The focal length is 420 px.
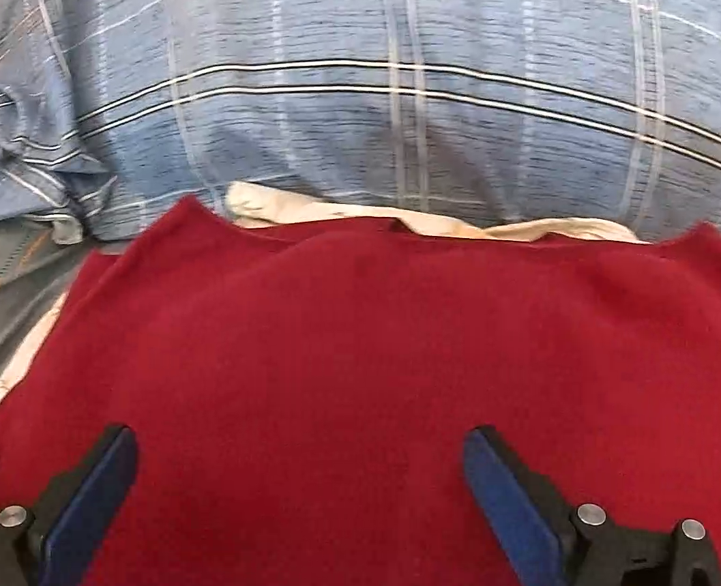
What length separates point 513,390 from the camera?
0.137m

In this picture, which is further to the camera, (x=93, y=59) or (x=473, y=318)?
(x=93, y=59)

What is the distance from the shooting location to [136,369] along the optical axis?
145mm

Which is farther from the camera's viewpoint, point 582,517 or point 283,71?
point 283,71

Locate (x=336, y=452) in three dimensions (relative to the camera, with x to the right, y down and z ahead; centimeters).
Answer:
(-0.6, 4.9, 12.3)

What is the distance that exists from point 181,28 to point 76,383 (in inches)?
9.22

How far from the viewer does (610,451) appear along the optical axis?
0.116 metres

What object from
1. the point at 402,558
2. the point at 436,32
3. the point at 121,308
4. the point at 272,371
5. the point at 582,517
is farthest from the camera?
the point at 436,32

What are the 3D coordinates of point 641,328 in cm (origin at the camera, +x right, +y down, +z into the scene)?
(12.3, 1.4, 15.2)

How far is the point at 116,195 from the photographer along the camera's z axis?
0.299 meters

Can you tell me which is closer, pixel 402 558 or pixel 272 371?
pixel 402 558

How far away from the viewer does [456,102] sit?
0.216 meters

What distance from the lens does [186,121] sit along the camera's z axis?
0.250m

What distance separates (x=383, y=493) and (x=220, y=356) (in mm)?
76

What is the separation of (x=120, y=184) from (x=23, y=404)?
22.8cm

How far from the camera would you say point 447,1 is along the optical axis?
0.626 ft

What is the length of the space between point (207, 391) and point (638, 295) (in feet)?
0.617

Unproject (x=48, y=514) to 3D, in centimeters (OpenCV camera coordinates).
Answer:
(-6.0, 4.4, 5.7)

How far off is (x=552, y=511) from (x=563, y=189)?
0.206m

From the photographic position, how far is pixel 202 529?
104 mm

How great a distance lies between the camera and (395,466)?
0.393 feet

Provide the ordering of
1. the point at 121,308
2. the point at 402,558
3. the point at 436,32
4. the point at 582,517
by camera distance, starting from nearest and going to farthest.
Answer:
the point at 582,517 < the point at 402,558 < the point at 121,308 < the point at 436,32

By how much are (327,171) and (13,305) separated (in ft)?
0.820
